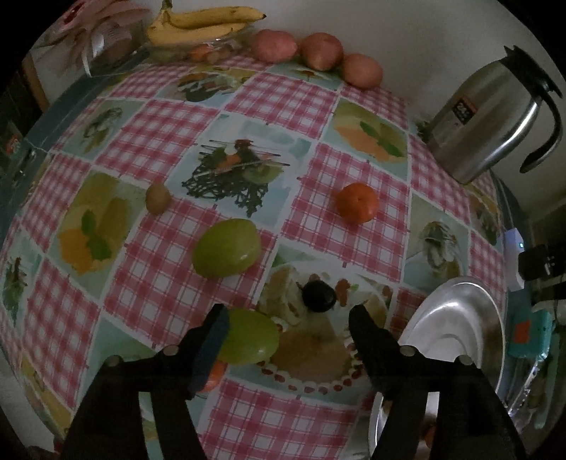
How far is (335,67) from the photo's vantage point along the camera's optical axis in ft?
0.91

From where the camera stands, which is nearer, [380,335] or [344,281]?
[380,335]

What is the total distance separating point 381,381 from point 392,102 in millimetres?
419

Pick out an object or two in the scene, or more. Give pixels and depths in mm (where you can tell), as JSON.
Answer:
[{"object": "steel kettle", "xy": [487, 120]}, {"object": "small brown fruit", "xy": [158, 197], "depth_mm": 156}, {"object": "dark plum", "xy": [318, 296], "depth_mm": 153}, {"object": "tangerine", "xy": [357, 202], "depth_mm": 173}]

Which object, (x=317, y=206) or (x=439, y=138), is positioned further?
(x=439, y=138)

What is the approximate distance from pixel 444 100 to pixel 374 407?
505mm

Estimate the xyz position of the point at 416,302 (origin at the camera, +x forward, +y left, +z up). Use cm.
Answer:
(18.5, -13.0, -5.3)

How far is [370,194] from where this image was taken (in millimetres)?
174

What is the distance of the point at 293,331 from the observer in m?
0.16

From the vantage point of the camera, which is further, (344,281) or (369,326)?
(344,281)

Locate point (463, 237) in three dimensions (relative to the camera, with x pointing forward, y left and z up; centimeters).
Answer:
(22.3, -24.0, 1.5)

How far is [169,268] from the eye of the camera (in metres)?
0.16

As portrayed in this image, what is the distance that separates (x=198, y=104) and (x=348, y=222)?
233mm

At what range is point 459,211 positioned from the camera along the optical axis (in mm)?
235

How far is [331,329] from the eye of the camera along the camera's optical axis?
16.6cm

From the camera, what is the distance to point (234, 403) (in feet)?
0.44

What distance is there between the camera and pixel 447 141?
229 millimetres

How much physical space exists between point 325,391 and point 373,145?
10.69 inches
